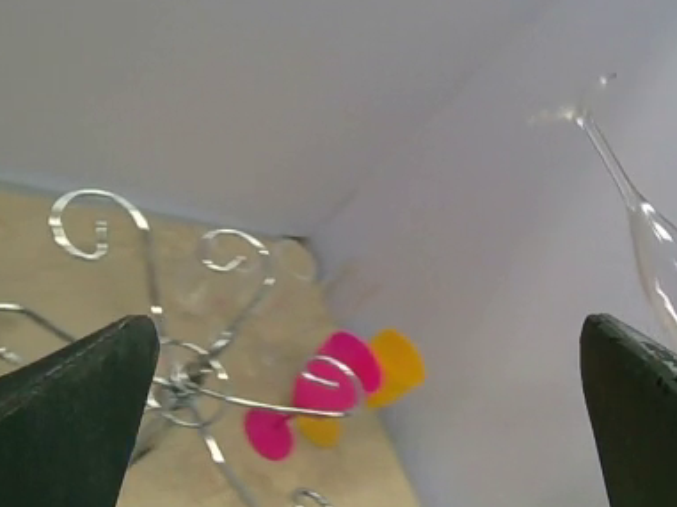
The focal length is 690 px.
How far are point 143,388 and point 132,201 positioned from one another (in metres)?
0.896

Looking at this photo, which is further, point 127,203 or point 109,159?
point 127,203

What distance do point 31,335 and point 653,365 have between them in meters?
0.743

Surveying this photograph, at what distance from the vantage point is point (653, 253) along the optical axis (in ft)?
2.788

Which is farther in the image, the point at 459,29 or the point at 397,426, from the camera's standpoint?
the point at 397,426

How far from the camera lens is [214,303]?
96.4 cm

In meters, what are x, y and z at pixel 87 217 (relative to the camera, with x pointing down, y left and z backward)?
(-0.047, 0.318, -0.913)

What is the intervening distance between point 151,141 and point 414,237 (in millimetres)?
427

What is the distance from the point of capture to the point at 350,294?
3.862ft

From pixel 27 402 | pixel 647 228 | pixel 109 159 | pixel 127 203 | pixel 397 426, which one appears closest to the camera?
pixel 27 402

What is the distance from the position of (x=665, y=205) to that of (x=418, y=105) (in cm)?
41.2

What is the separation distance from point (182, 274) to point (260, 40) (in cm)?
33.1

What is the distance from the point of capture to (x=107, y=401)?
0.424 ft

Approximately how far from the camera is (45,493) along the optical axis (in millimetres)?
108

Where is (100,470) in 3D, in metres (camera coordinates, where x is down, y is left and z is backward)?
(0.038, 0.041, -0.126)

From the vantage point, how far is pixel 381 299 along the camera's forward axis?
113.4 centimetres

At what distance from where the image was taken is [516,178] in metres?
0.998

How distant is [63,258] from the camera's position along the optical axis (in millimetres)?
841

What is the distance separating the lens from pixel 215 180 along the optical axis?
1.034m

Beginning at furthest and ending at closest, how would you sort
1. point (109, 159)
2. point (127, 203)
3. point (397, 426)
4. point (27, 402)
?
point (397, 426)
point (127, 203)
point (109, 159)
point (27, 402)

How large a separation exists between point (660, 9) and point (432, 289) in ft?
1.694

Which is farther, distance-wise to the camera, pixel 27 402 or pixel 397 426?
pixel 397 426

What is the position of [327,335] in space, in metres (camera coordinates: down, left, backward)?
(0.126, 0.015, -1.095)
